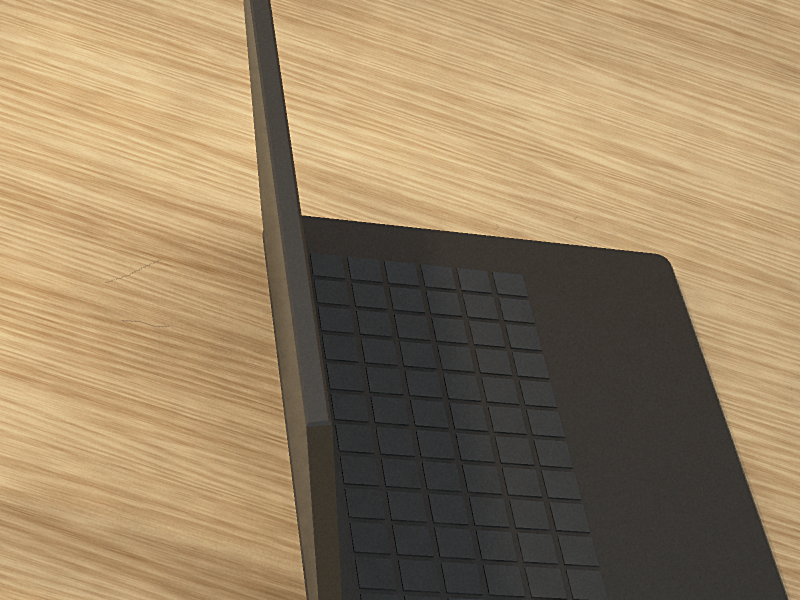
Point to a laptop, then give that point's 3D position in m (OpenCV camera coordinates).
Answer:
[492, 408], at (0.043, 0.051, 0.876)

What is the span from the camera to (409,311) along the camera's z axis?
0.911 meters

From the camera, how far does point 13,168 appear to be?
93.2 centimetres

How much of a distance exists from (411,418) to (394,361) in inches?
1.39

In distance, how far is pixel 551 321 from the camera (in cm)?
93.4

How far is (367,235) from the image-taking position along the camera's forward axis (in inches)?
37.25

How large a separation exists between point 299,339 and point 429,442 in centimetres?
26.0

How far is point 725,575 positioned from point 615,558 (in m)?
0.052

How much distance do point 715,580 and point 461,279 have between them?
7.99 inches

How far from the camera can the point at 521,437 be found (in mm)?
868

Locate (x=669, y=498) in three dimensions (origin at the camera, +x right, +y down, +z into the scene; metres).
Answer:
(0.124, 0.091, 0.864)

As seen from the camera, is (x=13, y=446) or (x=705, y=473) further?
(x=705, y=473)

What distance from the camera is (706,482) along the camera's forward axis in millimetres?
878

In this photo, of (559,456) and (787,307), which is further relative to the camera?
(787,307)

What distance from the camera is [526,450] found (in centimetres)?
86.2

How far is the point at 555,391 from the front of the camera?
0.897 metres

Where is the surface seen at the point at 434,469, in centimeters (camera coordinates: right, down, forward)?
(1.5, 7.6, 83.8)
